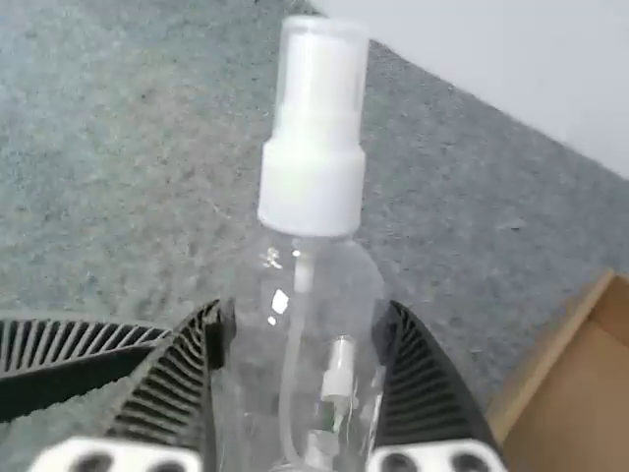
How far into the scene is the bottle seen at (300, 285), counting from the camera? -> 116 mm
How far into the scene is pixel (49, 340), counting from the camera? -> 144 mm
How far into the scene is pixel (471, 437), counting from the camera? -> 85 mm
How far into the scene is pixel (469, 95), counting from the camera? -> 522 mm
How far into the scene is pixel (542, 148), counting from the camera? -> 483 mm
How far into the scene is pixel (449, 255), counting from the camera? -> 403 mm
